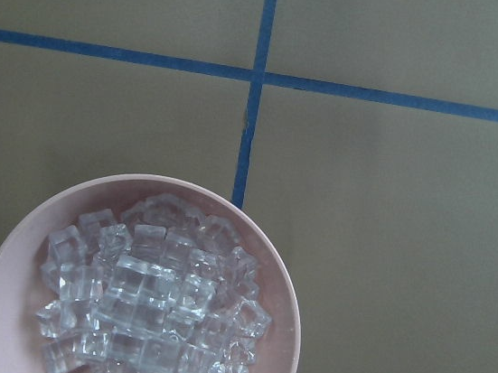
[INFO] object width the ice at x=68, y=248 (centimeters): 2.5
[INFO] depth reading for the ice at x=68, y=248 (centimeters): 29.7
